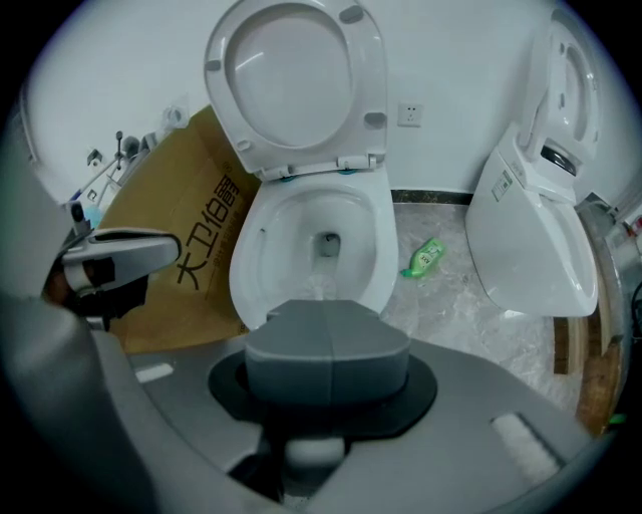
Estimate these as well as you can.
Question: Which is nearer to the camera, would you say: the surface at (335, 266) or the surface at (347, 132)? Tell me briefly.
Answer: Closer: the surface at (347, 132)

Question: Tell me the distance from the viewpoint to the surface at (308, 202). Tell me briefly.
Answer: The camera is 17.2 inches from the surface at (308, 202).

Question: Depth of the surface at (292, 250) from the viewer? Tell me briefly.
Answer: Approximately 18.4 inches.

Question: Looking at this photo, what's the depth of the surface at (191, 269)? Tell me briefly.
Answer: I'd estimate 11.9 inches.

Question: Looking at this photo, would you say the surface at (194, 220) is nearer to the camera than the surface at (332, 126)? (yes/no)
Answer: no

